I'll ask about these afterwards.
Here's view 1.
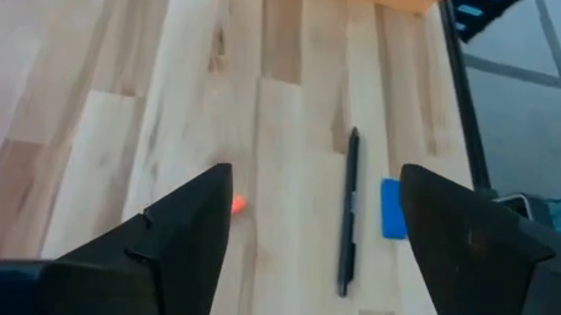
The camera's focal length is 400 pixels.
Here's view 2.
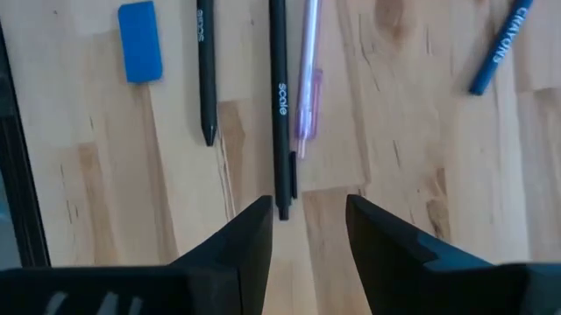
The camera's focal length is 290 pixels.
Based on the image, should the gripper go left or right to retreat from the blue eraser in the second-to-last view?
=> Left
